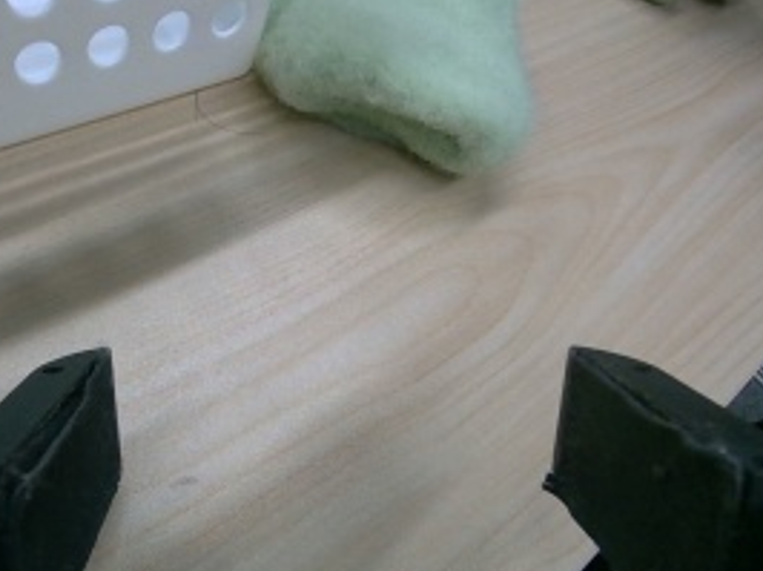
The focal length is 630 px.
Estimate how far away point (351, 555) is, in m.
0.11
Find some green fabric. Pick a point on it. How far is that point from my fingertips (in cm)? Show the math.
Where the fingertips would meet: pixel (342, 380), depth ≈ 11.4 cm
Green fabric: pixel (397, 64), depth ≈ 14.1 cm
Ahead = object depth - fingertip depth = 14.1 - 11.4 = 2.7 cm
Right of the fingertips ≈ 1.5 cm
Down from the fingertips ≈ -7.0 cm
Total distance = sqrt(ahead^2 + right^2 + down^2) = sqrt(2.7^2 + 1.5^2 + (-7.0)^2) = 7.7 cm
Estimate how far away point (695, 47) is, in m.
0.23
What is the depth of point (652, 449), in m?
0.07
